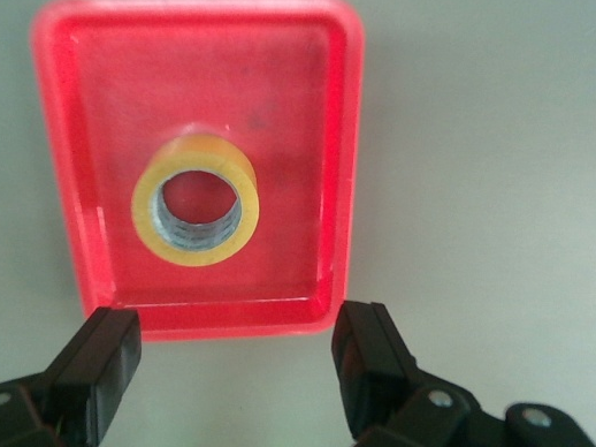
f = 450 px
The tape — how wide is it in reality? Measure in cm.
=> 10.8 cm
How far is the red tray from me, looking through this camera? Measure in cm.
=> 39.4 cm
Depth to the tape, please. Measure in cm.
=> 41.2 cm
